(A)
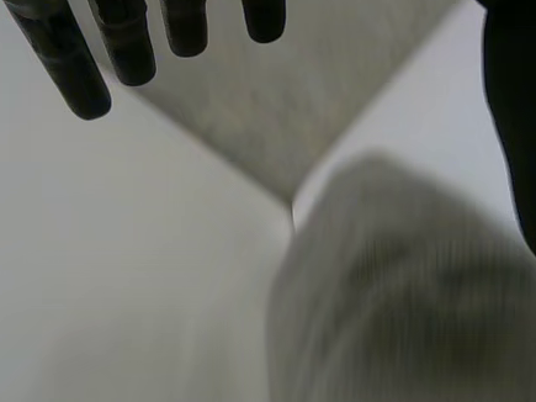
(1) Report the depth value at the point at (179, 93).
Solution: 593 mm
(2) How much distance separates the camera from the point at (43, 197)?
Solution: 367 mm
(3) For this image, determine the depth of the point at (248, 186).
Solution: 605 mm
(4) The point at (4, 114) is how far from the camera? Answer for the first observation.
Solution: 402 mm
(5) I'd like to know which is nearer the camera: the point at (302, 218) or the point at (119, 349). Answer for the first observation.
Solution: The point at (119, 349)
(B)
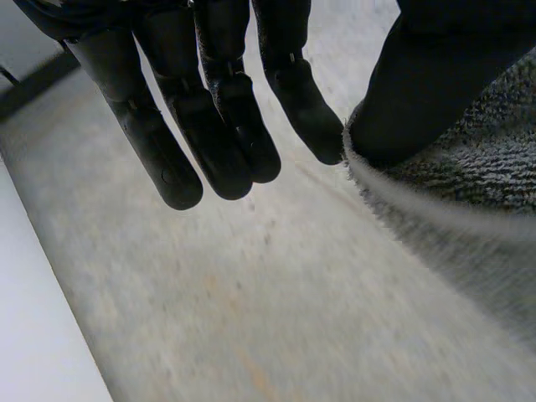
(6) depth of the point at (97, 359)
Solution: 623 mm
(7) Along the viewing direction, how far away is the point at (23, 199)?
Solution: 868 mm
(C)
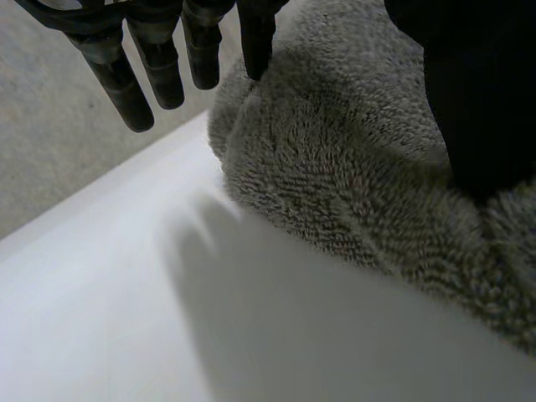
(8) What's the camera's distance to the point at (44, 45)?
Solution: 465 mm
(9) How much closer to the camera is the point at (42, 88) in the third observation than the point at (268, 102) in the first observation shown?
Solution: 123 mm
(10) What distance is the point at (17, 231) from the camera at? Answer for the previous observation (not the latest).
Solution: 733 mm
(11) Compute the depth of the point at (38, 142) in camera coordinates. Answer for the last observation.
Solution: 493 mm
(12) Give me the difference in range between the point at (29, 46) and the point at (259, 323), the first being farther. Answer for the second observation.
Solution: 457 mm
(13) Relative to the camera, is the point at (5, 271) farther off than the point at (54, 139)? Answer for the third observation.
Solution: No
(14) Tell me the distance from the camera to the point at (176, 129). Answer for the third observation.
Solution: 568 mm
